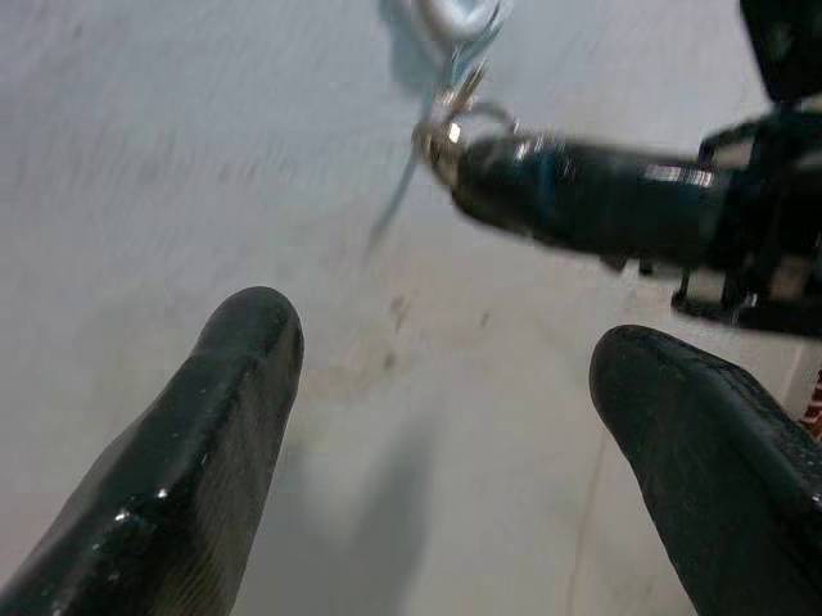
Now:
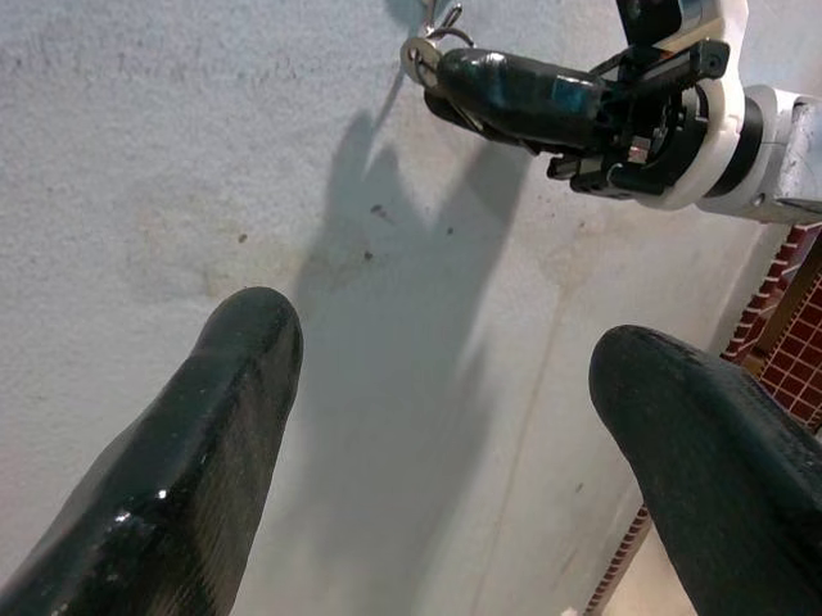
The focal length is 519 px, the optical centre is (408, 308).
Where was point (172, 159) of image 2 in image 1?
[147, 271]
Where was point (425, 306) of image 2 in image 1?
[460, 408]
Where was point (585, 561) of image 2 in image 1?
out of view
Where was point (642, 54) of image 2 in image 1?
moved
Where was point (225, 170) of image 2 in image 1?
[212, 277]
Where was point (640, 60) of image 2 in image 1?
moved
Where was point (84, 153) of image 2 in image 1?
[37, 273]
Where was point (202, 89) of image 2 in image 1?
[180, 187]
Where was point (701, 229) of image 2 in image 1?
hidden
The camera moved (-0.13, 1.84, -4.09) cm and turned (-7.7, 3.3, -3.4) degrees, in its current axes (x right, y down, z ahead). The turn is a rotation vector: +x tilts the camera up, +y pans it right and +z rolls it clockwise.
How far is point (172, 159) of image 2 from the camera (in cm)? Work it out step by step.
Match in image 1: (147, 271)
Lens distortion: small
With the camera's turn undone = (147, 271) rotated by (7.7, -3.3, 3.4) degrees = (107, 180)
Disparity in x = 107 - 172 = -65 px
Pixels from centre = 107 - 408 = -301 px
Depth = (focal length × move right - pixels from centre × move ahead) / disparity = (519 × (-0.13) - (-301) × (-4.09)) / (-65) = (-67.47 - 1231.09) / (-65) = -1298.56 / (-65) = 20.0 cm
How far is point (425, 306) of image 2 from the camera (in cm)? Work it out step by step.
Match in image 1: (460, 408)
Lens distortion: small
With the camera's turn undone = (460, 408) rotated by (7.7, -3.3, 3.4) degrees = (425, 339)
Disparity in y = 339 - 306 = 33 px
Pixels from centre = 339 - 308 = 31 px
Depth = (focal length × move down - pixels from centre × move ahead) / disparity = (519 × 1.84 - 31 × (-4.09)) / 33 = (954.96 - (-126.79)) / 33 = 1081.75 / 33 = 32.8 cm
